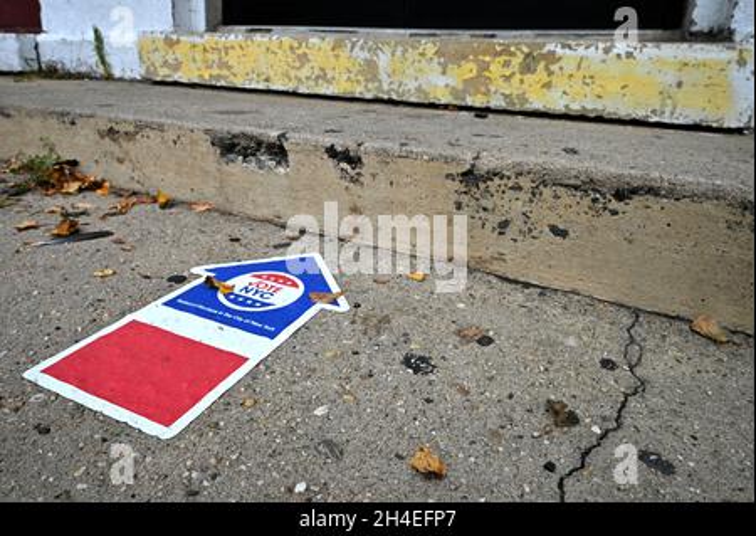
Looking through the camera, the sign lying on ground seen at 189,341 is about 41.5 in away.
